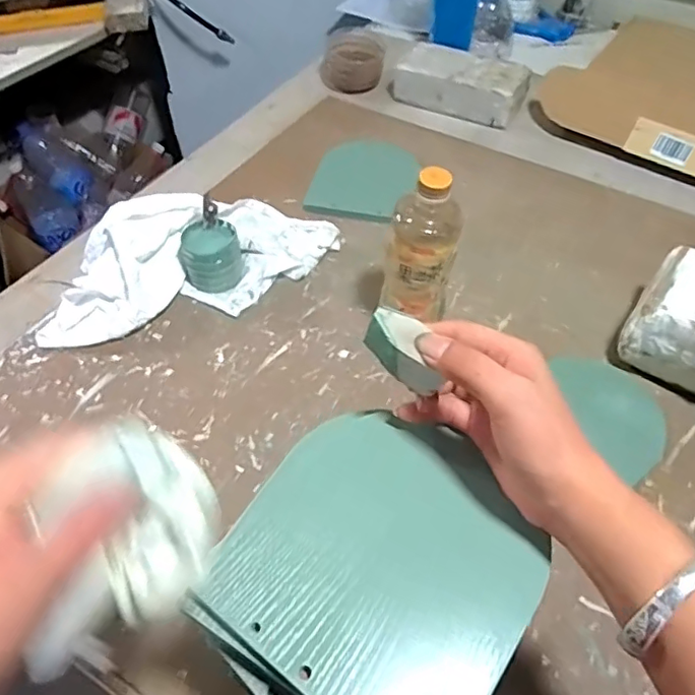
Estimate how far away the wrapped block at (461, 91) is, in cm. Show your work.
Edges: (394, 70), (524, 100)
Real size: about 22.1 cm
Size in pixels = sqrt((524 - 394)^2 + (100 - 70)^2) = 133 px
Focal length: about 580 px
Distance = focal length * real size / size in pixels = 580 * 22.1 / 133 = 96.4 cm
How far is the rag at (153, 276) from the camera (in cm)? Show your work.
Edges: (61, 295), (340, 239)
Real size: about 34.3 cm
Size in pixels = sqrt((340 - 61)^2 + (295 - 239)^2) = 285 px
Distance = focal length * real size / size in pixels = 580 * 34.3 / 285 = 69.8 cm
